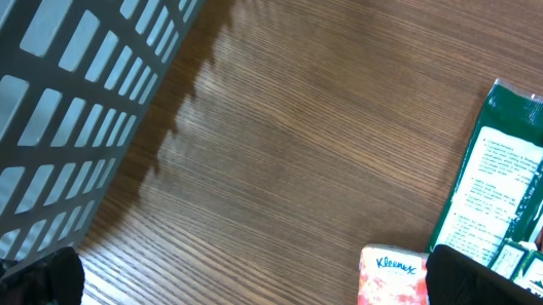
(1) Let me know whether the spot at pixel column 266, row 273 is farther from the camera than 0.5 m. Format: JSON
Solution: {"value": false}
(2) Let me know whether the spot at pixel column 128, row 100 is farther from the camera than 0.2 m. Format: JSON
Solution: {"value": true}
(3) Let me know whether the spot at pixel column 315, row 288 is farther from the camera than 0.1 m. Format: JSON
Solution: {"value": true}
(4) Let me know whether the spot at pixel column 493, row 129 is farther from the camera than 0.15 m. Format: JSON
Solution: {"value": true}
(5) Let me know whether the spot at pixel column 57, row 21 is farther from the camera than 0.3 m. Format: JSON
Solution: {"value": false}
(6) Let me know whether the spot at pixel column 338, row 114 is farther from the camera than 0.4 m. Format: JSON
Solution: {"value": false}
